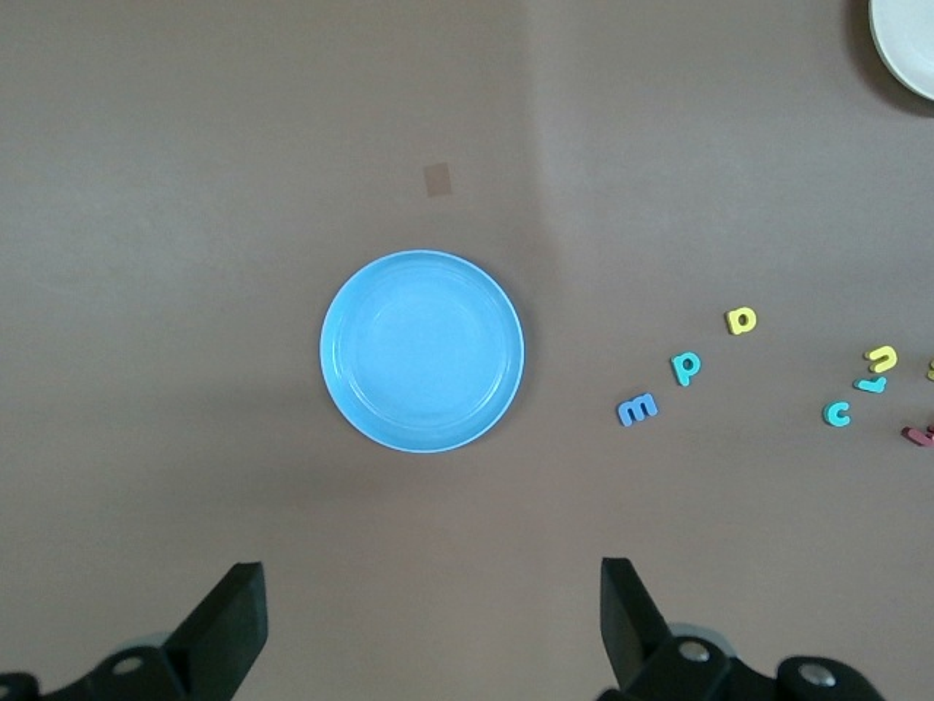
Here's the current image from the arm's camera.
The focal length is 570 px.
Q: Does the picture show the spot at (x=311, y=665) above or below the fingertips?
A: below
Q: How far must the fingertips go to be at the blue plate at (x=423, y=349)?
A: 40.6 centimeters
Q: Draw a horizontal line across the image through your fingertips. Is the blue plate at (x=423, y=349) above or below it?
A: above
